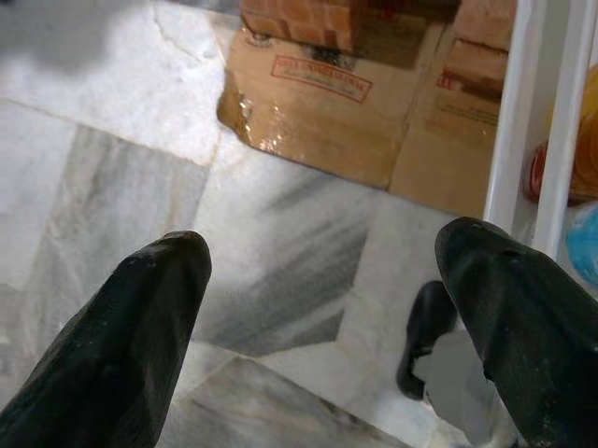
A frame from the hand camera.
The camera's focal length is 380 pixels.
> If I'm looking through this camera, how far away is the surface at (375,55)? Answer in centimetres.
63.5 centimetres
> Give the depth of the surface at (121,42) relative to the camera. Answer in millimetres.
736 millimetres
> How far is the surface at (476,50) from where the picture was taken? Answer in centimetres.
54.8 centimetres
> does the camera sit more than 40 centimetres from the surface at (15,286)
Yep
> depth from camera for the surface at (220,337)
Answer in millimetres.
667 millimetres
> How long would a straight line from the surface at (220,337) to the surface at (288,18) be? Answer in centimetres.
56.3 centimetres
